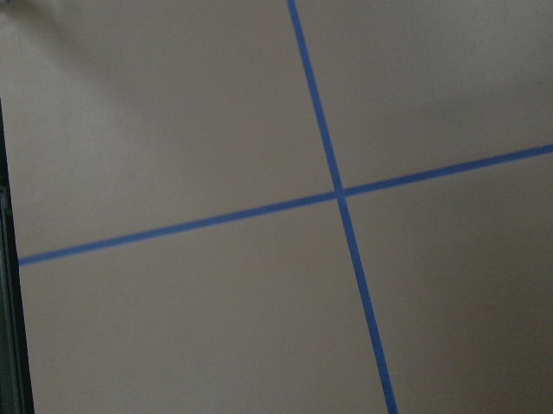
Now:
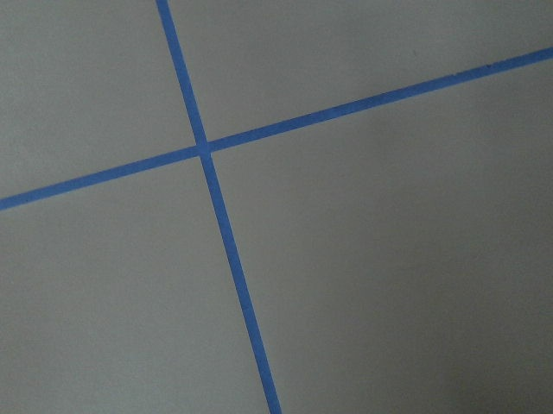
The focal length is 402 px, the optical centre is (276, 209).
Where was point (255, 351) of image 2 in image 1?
[373, 359]
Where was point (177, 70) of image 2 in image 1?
[322, 135]
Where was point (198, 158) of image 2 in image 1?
[335, 200]
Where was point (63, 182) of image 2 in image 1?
[231, 213]
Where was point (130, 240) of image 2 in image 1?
[279, 260]
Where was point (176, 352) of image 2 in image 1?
[309, 354]
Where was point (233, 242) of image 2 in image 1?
[359, 268]
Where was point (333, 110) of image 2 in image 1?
[442, 170]
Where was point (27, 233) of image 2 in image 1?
[201, 250]
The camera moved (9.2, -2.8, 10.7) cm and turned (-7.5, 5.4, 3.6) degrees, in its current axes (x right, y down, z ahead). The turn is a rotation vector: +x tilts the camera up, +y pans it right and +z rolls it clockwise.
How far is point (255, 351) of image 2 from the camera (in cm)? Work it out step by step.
Same point in image 1: (373, 359)
Lens distortion: small
Without the rotation = (373, 359) rotated by (7.5, -5.4, -3.6) degrees = (338, 295)
Shift in x = 338 - 255 = 83 px
Pixels from centre = 338 - 276 = 62 px
Depth = (focal length * move right - pixels from centre * move ahead) / shift = (402 * 9.2 - 62 * 10.7) / 83 = (3698.4 - 663.4) / 83 = 3035 / 83 = 36.6 cm
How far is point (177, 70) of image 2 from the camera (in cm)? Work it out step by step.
Same point in image 1: (322, 135)
Lens distortion: small
Without the rotation = (322, 135) rotated by (7.5, -5.4, -3.6) degrees = (278, 78)
Shift in x = 278 - 177 = 101 px
Pixels from centre = 278 - 276 = 2 px
Depth = (focal length * move right - pixels from centre * move ahead) / shift = (402 * 9.2 - 2 * 10.7) / 101 = (3698.4 - 21.4) / 101 = 3677 / 101 = 36.4 cm
